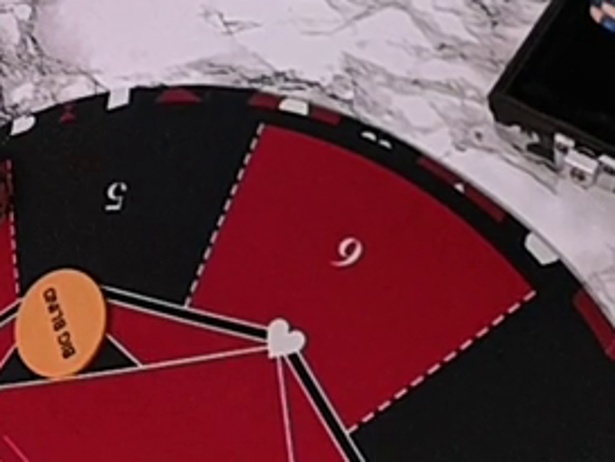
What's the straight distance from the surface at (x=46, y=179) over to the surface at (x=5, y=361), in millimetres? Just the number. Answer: 91
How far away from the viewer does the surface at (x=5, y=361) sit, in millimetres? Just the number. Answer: 339
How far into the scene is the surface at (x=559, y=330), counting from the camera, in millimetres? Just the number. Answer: 277
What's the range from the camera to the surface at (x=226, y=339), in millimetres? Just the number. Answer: 313
